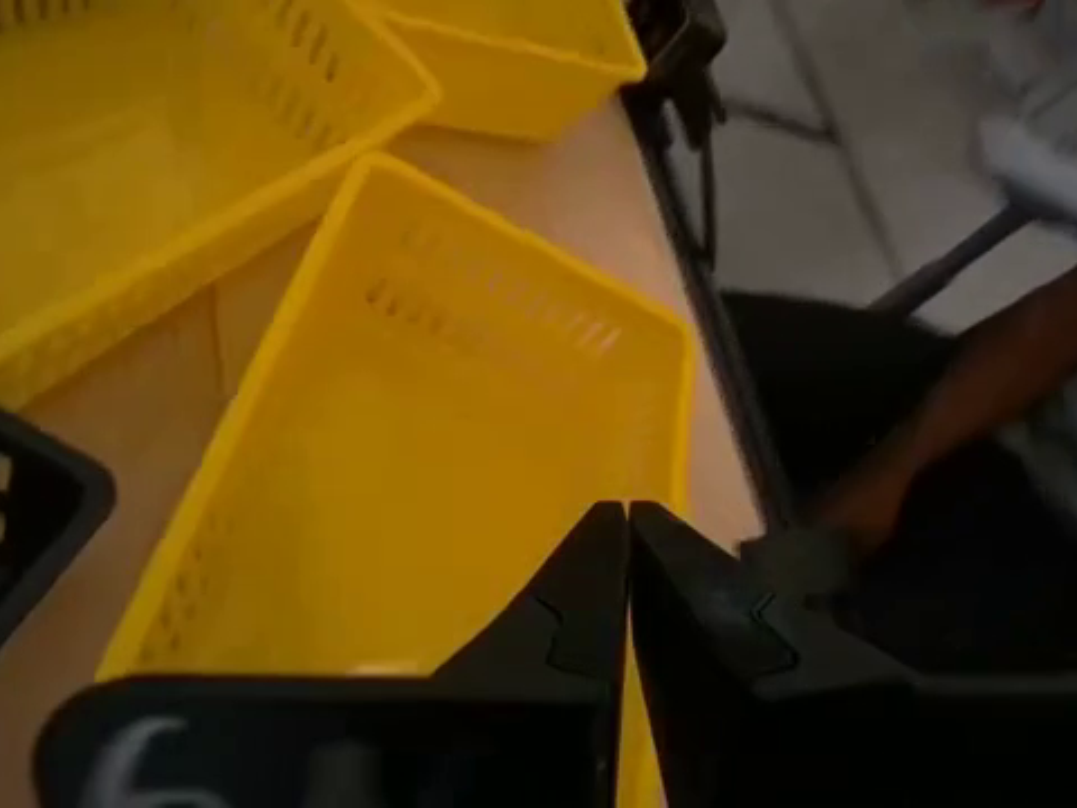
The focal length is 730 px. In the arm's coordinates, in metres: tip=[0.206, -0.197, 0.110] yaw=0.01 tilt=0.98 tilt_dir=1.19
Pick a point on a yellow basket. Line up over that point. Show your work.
Yellow basket: at (95, 142)
Spot straight below the gripper: (383, 675)
Error right in the image ≈ -0.114 m
Error up in the image ≈ 0.146 m
Image right, in the arm's axes = (cos(yaw), sin(yaw)) = (cos(0.01), sin(0.01)) = (1.000, 0.010)
Image up, in the arm's axes = (-sin(yaw), cos(yaw)) = (-0.010, 1.000)
Move = error right × image right + error up × image up = -0.114 × (1.000, 0.010) + 0.146 × (-0.010, 1.000) = (-0.115, 0.145) m
Target = tip + move = (0.206, -0.197) + (-0.115, 0.145) = (0.091, -0.052) m
Length of the move = √((-0.115)² + 0.145²) = 0.185 m
Already lined up (within 0.02 m)? 0.185 ≥ 0.02, so no
